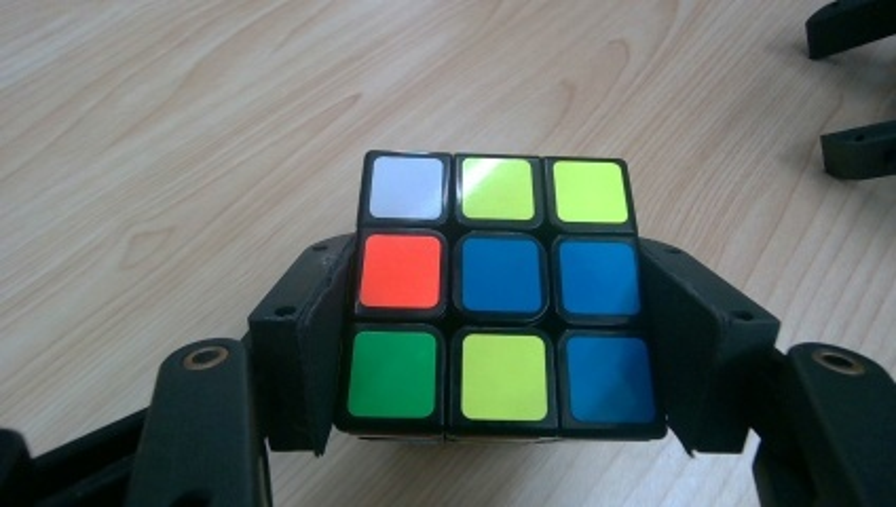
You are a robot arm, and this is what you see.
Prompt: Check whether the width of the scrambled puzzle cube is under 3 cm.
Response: No

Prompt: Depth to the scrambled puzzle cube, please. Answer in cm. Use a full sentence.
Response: The camera's distance to the scrambled puzzle cube comes out to 9.0 cm.

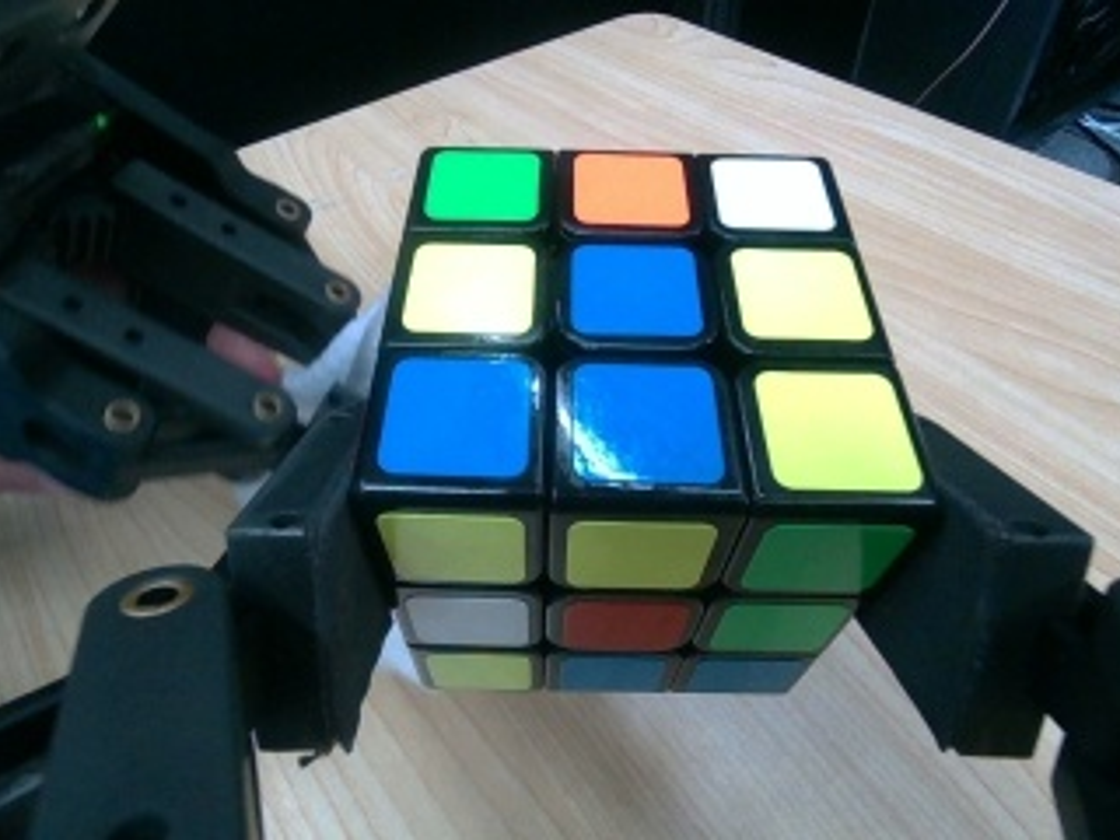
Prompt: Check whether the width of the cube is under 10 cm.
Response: Yes

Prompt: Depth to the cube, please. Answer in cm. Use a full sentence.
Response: The camera's distance to the cube comes out to 6.6 cm.

